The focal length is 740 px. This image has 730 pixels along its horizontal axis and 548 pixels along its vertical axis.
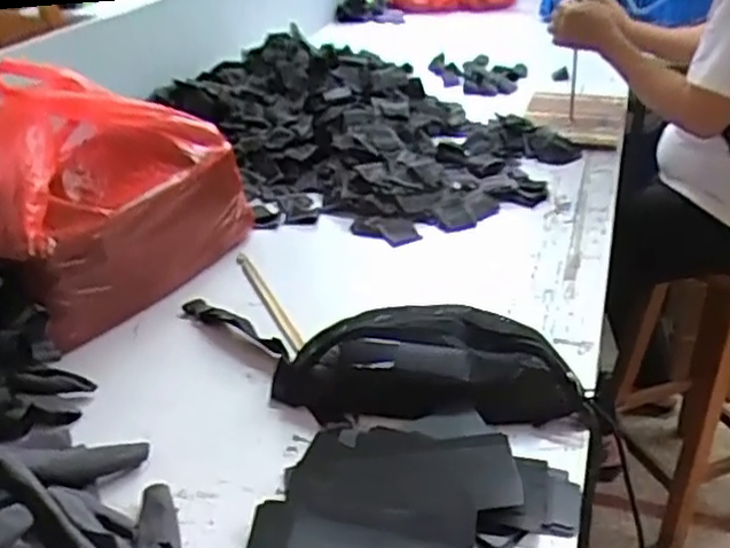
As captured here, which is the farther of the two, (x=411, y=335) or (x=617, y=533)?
(x=617, y=533)

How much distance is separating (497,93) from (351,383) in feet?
3.113

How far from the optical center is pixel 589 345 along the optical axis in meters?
0.829

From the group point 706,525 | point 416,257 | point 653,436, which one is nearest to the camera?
point 416,257

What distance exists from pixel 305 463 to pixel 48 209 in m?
0.388

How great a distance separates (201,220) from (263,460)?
38.6 cm

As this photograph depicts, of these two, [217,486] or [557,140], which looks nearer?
[217,486]

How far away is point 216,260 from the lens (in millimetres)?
1021

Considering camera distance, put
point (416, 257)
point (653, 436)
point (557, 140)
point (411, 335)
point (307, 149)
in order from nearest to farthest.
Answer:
point (411, 335)
point (416, 257)
point (307, 149)
point (557, 140)
point (653, 436)

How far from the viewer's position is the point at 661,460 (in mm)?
1673

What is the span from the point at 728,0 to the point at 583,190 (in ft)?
1.073

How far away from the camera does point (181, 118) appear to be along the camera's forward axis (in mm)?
922

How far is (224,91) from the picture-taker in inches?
51.50

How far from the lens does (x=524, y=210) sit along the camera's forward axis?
1.113 metres

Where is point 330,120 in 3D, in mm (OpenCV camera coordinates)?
(-58, -255, 1239)

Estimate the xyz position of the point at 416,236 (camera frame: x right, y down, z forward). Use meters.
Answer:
(0.073, -0.053, 1.052)

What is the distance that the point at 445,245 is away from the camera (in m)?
1.048

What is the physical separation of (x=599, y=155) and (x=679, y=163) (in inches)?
6.40

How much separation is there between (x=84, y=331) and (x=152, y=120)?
0.867 feet

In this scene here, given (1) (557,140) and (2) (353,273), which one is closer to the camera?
(2) (353,273)

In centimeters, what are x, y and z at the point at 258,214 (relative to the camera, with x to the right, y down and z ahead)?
(-16.1, -8.9, 112.2)

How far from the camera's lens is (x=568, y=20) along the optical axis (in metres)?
1.133

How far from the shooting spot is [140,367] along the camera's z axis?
0.813 meters
